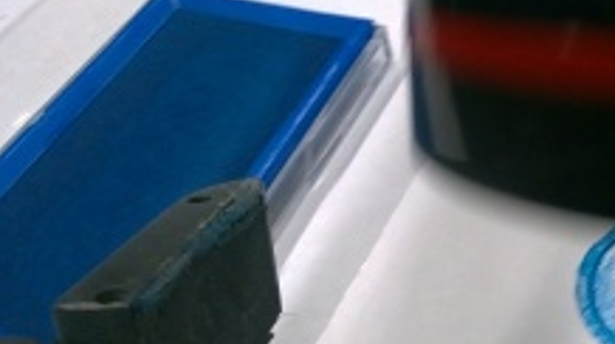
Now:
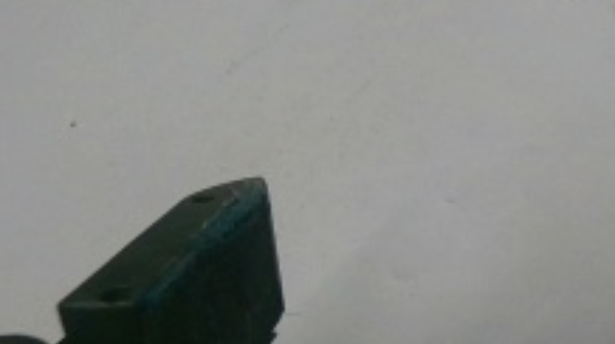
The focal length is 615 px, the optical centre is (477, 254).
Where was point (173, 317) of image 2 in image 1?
on the gripper
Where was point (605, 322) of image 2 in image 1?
out of view
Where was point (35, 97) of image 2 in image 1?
out of view
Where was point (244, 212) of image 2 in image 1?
on the gripper
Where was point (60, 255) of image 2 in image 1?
out of view
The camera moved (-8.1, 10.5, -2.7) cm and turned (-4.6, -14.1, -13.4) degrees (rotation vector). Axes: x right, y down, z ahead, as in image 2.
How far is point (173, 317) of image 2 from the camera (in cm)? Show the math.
Match in image 1: it moves with the camera, so can't triangulate
Depth ≈ 7.1 cm
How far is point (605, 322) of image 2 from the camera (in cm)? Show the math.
Match in image 1: out of view, so can't triangulate
Depth ≈ 13.2 cm
